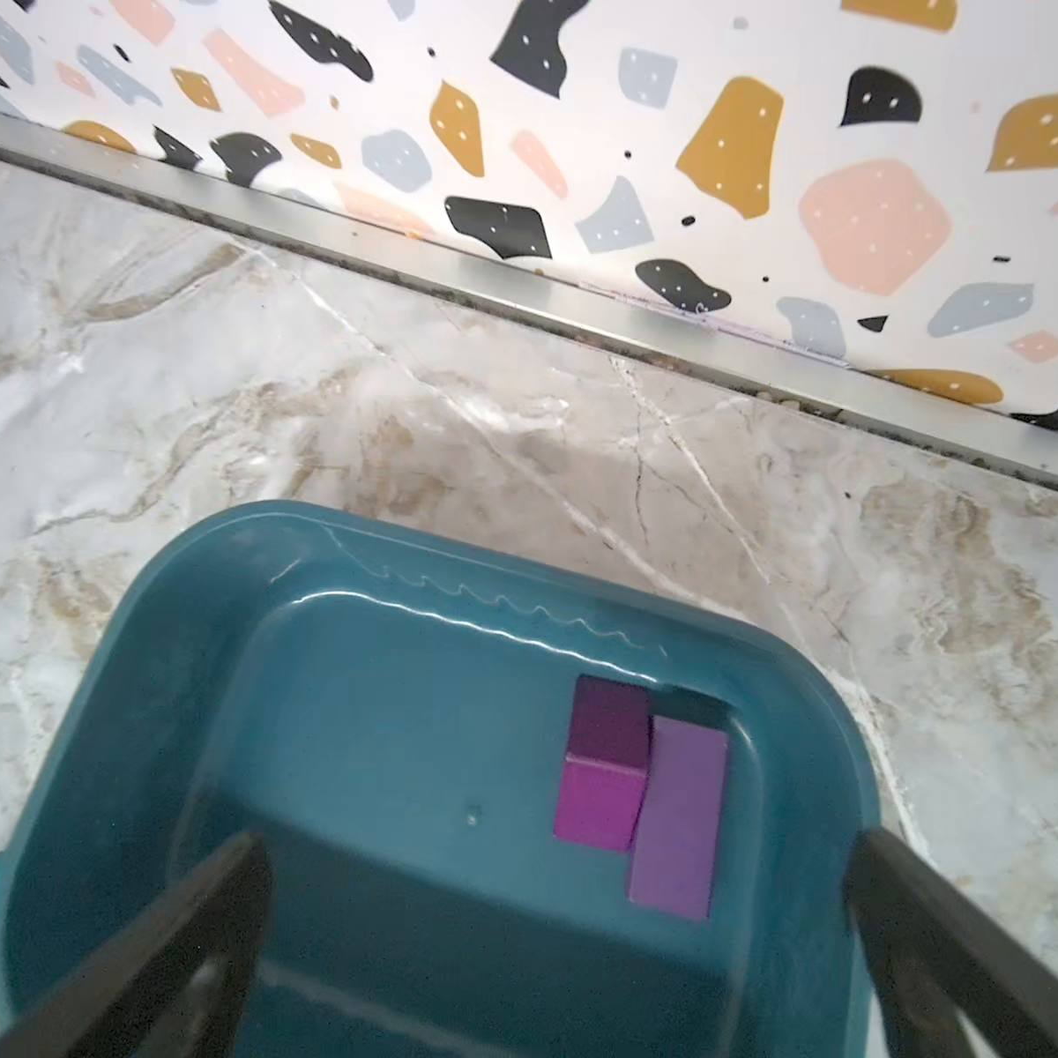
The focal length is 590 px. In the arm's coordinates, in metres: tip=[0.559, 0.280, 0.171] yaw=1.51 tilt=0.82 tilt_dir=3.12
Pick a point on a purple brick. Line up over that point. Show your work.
Purple brick: pixel (671, 875)
Going straight down, the gripper lands at: (577, 809)
Gap right in the image ≈ 0.033 m
Gap up in the image ≈ -0.020 m
Image right, in the arm's axes = (cos(yaw), sin(yaw)) = (cos(1.51), sin(1.51)) = (0.061, 0.998)
Image up, in the arm's axes = (-sin(yaw), cos(yaw)) = (-0.998, 0.061)
Move = gap right * image right + gap up * image up = 0.033 * (0.061, 0.998) + (-0.020) * (-0.998, 0.061) = (0.022, 0.032) m
Goal = tip + move = (0.559, 0.280) + (0.022, 0.032) = (0.581, 0.312) m
Length of the move = sqrt(0.022^2 + 0.032^2) = 0.039 m
Lined up already (within 0.02 m)? 0.039 >= 0.02, so no
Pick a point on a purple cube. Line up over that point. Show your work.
Purple cube: pixel (606, 762)
Going straight down, the gripper lands at: (577, 809)
Gap right in the image ≈ 0.010 m
Gap up in the image ≈ 0.015 m
Image right, in the arm's axes = (cos(yaw), sin(yaw)) = (cos(1.51), sin(1.51)) = (0.061, 0.998)
Image up, in the arm's axes = (-sin(yaw), cos(yaw)) = (-0.998, 0.061)
Move = gap right * image right + gap up * image up = 0.010 * (0.061, 0.998) + 0.015 * (-0.998, 0.061) = (-0.014, 0.011) m
Goal = tip + move = (0.559, 0.280) + (-0.014, 0.011) = (0.545, 0.291) m
Length of the move = sqrt((-0.014)^2 + 0.011^2) = 0.018 m
Lined up already (within 0.02 m)? 0.018 < 0.02, so yes
